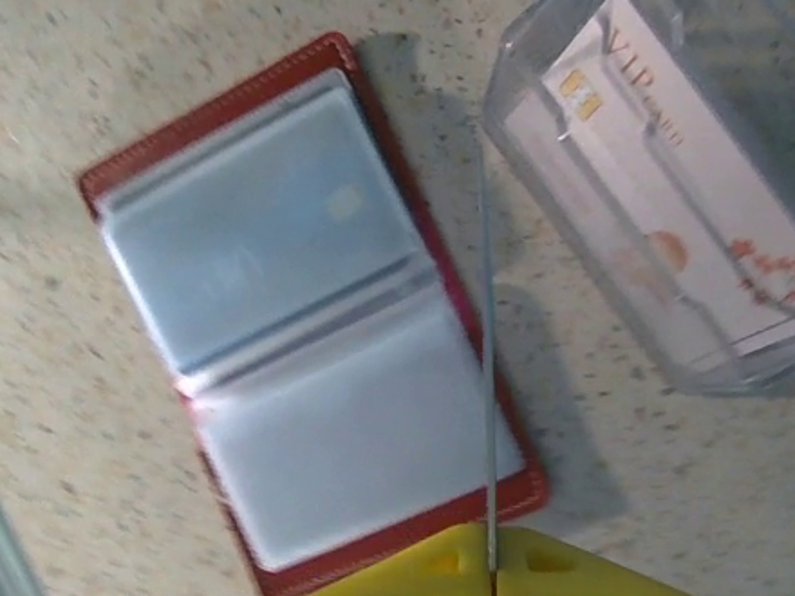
- what's the side-to-side gap from the fingers to the white card seen at (682, 204)
I need it in cm. Answer in JSON. Use signs: + is right.
- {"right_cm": 4.7}
- The white card seen at (682, 204): does the gripper go up or down in its camera picture to point straight at it? Answer in JSON.
- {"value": "up"}
- I need the approach-axis distance from the fingertips to the white card seen at (682, 204). I need it in cm. Answer in JSON.
- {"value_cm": 9.9}
